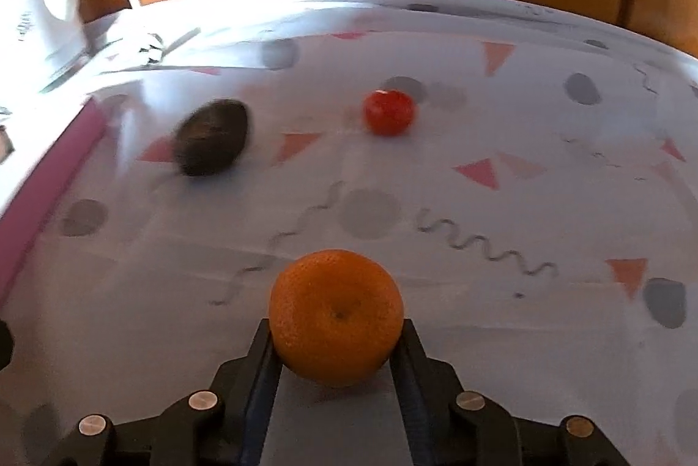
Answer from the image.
[request] If the image centre were the origin and the x-axis pointed left, would the dark round fruit at pixel (x=208, y=142)'s x value be negative or positive?
[reply] positive
[request] Adding atmospheric haze in post, where far objects fade toward gray, which of the small red tomato-like fruit at pixel (x=389, y=111) or the orange at pixel (x=334, y=305) would keep more of its original color?
[reply] the orange
[request] If a depth map placed the orange at pixel (x=334, y=305) at the distance where the small red tomato-like fruit at pixel (x=389, y=111) really is, would the mapped distance for the orange at pixel (x=334, y=305) be too high or too low?
[reply] too high
[request] With col = int(2 * x / width), which index would the dark round fruit at pixel (x=208, y=142) get, column 1 or column 0?
[reply] column 0
[request] With y growing downward, would a filter keeping objects whose y is smaller than the y of the orange at pixel (x=334, y=305) keep the small red tomato-like fruit at pixel (x=389, y=111)?
[reply] yes
